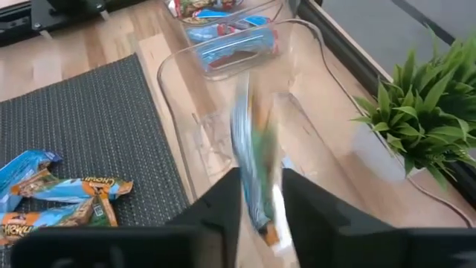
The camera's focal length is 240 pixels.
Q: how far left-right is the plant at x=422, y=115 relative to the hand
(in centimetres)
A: 13.7 centimetres right
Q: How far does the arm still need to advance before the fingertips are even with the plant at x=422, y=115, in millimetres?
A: 90 millimetres
